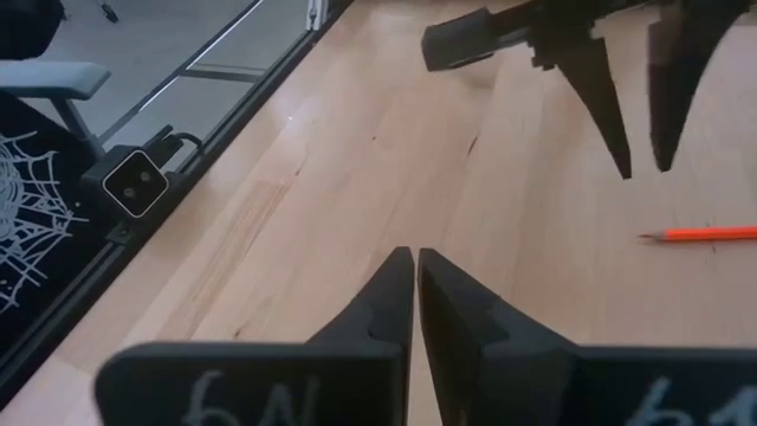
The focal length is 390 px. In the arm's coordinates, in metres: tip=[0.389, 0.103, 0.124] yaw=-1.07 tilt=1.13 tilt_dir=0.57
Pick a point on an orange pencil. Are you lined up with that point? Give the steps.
Orange pencil: at (684, 234)
Where the gripper would land if lowered vertically: (432, 416)
Error right in the image ≈ 0.171 m
Error up in the image ≈ 0.099 m
Image right, in the arm's axes = (cos(yaw), sin(yaw)) = (cos(-1.07), sin(-1.07)) = (0.480, -0.877)
Image up, in the arm's axes = (-sin(yaw), cos(yaw)) = (0.877, 0.480)
Move = error right × image right + error up × image up = 0.171 × (0.480, -0.877) + 0.099 × (0.877, 0.480) = (0.169, -0.102) m
Target = tip + move = (0.389, 0.103) + (0.169, -0.102) = (0.558, 0.001) m
Distance to move = √(0.169² + (-0.102)²) = 0.197 m
Lined up (within 0.02 m)? 0.197 ≥ 0.02, so no
